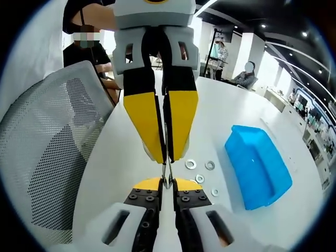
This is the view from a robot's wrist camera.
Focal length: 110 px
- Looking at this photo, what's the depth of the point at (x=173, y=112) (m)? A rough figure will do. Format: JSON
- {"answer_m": 0.07}
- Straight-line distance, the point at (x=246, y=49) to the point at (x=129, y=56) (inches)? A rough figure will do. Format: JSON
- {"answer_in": 183}
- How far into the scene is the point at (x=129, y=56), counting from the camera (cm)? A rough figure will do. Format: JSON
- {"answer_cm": 7}
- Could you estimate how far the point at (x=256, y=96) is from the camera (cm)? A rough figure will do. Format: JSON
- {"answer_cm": 69}
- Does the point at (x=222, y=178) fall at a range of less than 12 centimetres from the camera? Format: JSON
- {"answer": false}
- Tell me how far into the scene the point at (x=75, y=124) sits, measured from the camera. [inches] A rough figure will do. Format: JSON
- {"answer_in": 6}
